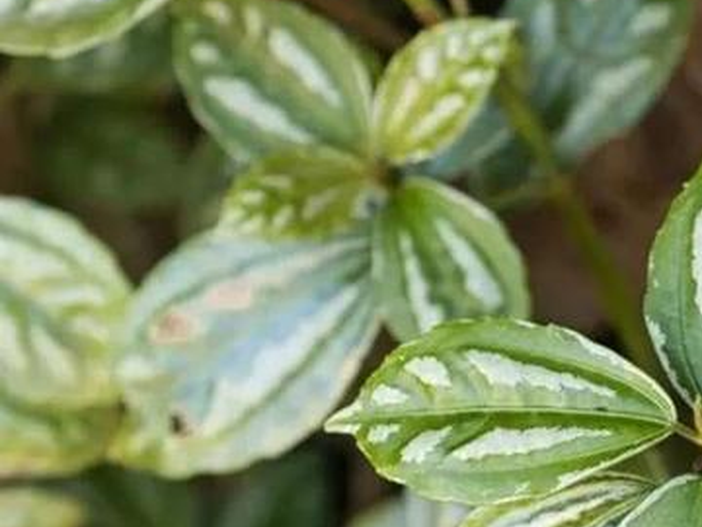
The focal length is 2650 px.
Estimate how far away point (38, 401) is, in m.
0.59
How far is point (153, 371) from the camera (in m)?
0.57
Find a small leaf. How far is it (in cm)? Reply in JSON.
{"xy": [502, 410], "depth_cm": 45.9}
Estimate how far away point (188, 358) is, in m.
0.57
